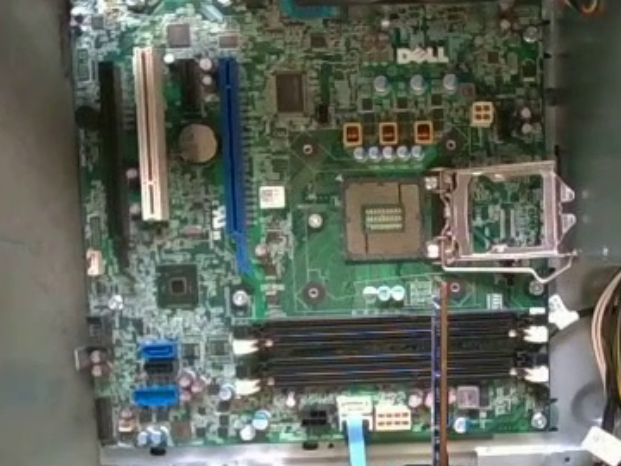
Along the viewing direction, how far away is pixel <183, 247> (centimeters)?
37.2 centimeters
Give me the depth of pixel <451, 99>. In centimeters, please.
35.9 centimeters
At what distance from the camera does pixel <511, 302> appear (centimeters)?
35.3 centimeters
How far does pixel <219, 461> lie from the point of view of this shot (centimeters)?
37.7 centimeters
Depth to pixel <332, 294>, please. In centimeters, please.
36.3 centimeters
